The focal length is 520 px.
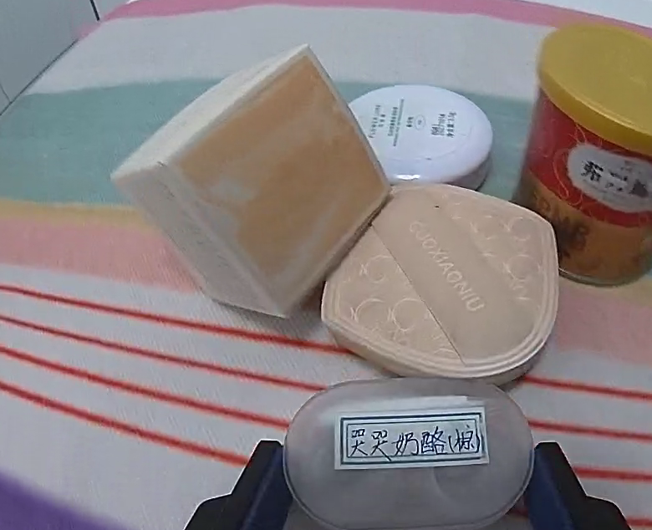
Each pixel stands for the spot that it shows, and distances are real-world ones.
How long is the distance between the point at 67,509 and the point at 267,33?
0.242 metres

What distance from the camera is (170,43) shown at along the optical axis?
272 mm

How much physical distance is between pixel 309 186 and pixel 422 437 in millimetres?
65

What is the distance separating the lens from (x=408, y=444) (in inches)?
4.26

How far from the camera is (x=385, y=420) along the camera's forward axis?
112mm

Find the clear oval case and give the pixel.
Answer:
[406,464]

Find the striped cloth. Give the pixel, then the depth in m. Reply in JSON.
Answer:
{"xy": [74, 429], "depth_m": 0.138}

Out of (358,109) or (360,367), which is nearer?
(360,367)

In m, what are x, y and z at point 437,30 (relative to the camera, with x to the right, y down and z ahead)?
(0.054, -0.124, 0.245)

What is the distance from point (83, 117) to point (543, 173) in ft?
0.731

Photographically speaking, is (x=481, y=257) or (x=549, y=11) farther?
(x=549, y=11)

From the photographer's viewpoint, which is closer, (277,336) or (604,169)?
(604,169)

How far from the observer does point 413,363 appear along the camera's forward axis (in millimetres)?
121

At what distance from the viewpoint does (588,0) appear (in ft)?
0.874

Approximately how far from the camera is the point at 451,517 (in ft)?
0.320

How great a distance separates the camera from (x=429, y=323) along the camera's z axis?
12.5cm

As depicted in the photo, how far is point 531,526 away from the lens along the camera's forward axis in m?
0.106

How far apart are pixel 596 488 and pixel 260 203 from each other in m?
0.110

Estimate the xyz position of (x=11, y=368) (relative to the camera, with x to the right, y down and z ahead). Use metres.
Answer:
(-0.113, 0.032, 0.155)
